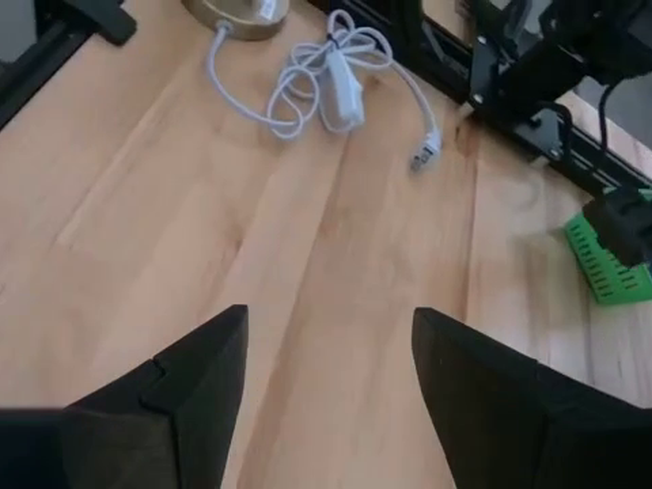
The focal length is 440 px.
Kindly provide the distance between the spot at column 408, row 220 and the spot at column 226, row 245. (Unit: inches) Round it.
6

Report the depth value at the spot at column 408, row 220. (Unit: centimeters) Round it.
36

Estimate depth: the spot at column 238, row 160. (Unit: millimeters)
304

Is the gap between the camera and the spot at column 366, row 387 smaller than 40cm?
yes

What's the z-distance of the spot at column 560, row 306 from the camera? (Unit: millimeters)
416

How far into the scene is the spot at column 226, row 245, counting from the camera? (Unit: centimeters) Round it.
27

